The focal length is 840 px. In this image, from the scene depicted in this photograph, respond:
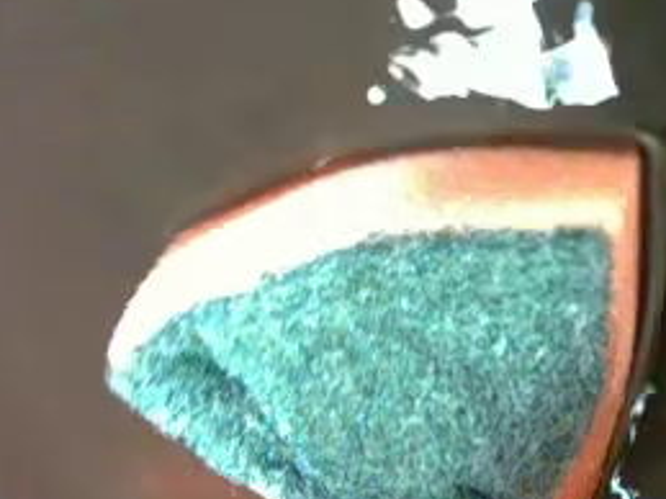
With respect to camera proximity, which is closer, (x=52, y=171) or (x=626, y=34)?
(x=626, y=34)

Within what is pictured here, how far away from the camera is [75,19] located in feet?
0.361

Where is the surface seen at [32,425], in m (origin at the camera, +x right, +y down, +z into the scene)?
(-0.044, 0.026, 0.132)

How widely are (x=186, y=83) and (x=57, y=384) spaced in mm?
50

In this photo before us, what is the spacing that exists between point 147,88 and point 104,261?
25 millimetres

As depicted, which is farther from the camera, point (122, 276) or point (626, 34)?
point (122, 276)

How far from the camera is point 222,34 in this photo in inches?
4.08

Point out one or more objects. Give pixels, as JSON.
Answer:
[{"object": "green-topped orange sponge", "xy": [397, 369]}]

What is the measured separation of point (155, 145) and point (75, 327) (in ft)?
0.100

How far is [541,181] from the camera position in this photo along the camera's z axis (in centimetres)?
9.7

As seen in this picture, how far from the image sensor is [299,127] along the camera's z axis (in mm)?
104

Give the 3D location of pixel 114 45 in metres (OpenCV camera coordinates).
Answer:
(-0.026, -0.025, 0.109)

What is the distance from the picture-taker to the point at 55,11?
11.1 centimetres

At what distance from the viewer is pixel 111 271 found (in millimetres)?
119

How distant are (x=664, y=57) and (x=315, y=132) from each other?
0.042 meters

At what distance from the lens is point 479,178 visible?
99 millimetres

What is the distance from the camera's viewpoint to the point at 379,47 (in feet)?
0.320
